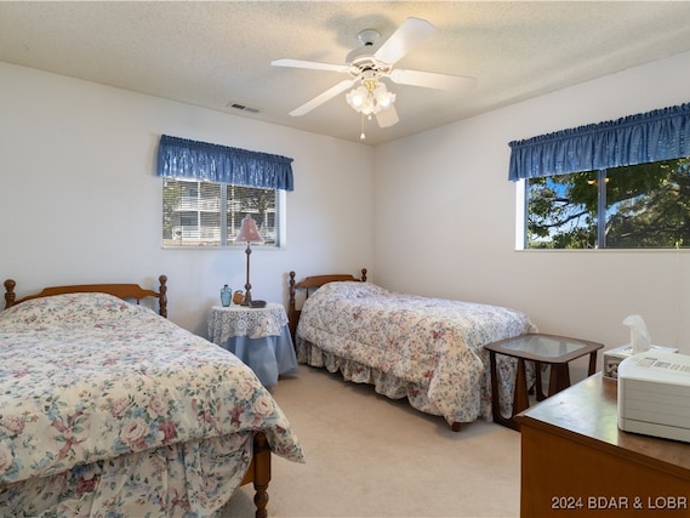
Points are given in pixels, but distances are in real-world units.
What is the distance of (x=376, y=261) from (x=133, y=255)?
2778 millimetres

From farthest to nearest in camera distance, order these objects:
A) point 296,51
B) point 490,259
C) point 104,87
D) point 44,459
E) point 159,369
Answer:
point 490,259 → point 104,87 → point 296,51 → point 159,369 → point 44,459

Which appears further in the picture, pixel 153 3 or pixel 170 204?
pixel 170 204

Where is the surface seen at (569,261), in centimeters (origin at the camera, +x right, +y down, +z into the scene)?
(184, 2, 326)

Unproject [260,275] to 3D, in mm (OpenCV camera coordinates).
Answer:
(-886, 176, 4061)

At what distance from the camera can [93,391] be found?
1.42 m

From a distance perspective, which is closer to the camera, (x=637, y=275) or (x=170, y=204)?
(x=637, y=275)

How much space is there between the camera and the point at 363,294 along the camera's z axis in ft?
13.7

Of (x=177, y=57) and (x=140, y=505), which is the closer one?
(x=140, y=505)

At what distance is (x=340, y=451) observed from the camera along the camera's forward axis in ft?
7.79

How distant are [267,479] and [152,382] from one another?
694 millimetres

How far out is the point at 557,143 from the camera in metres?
3.28

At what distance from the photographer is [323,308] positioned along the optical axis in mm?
3883

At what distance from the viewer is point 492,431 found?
2.68 meters

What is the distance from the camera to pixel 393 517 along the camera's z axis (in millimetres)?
1795

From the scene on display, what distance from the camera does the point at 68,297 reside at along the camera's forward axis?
2.78 m

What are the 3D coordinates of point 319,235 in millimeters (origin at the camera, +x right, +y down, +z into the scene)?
(-297, -268, 4526)

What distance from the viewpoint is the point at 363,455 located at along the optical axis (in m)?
2.33

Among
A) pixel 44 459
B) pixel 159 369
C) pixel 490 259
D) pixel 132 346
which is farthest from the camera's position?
pixel 490 259

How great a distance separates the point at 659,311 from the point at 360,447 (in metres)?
2.28

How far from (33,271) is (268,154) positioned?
7.47 ft

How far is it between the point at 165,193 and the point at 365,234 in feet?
7.85

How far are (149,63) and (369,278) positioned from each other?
10.7 ft
